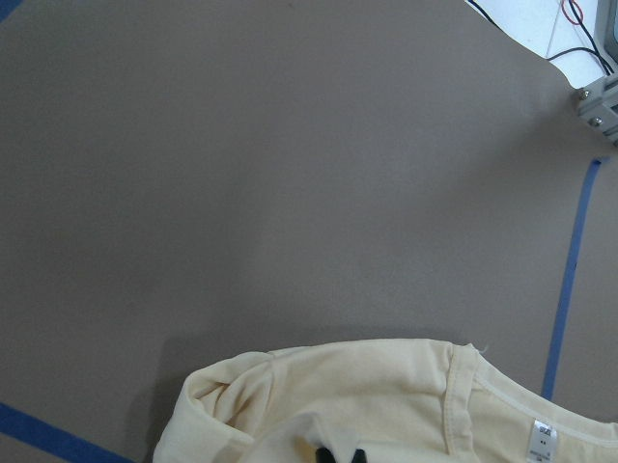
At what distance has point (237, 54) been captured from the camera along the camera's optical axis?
0.279 metres

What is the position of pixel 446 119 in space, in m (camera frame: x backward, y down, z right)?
(-0.334, -0.086, 0.102)

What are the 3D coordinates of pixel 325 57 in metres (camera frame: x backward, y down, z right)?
(-0.305, -0.120, 0.011)

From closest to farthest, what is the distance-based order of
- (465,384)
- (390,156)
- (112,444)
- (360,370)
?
(112,444), (360,370), (465,384), (390,156)

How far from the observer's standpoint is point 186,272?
0.768ft

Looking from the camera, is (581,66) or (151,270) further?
(581,66)

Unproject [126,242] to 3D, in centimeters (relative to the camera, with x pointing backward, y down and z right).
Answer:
(-22.6, 0.4, -9.2)

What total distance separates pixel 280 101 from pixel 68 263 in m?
0.154

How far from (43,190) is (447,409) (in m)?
0.253

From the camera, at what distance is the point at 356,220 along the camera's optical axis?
0.281 meters

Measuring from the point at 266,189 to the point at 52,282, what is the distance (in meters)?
0.119

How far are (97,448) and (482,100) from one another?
0.343 meters

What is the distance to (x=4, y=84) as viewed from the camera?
0.223m

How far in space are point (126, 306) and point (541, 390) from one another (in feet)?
0.885

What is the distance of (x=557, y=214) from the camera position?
13.94 inches

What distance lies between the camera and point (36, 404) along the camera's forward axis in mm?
195

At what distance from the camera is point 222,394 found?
0.223 m

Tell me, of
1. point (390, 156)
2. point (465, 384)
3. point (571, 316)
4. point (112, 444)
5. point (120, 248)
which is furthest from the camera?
point (571, 316)

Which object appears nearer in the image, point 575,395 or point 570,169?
point 575,395

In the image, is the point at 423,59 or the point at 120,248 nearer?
the point at 120,248

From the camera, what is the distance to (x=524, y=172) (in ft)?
1.155

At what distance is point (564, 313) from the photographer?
1.080 feet

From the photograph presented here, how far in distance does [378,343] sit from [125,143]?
0.590 ft
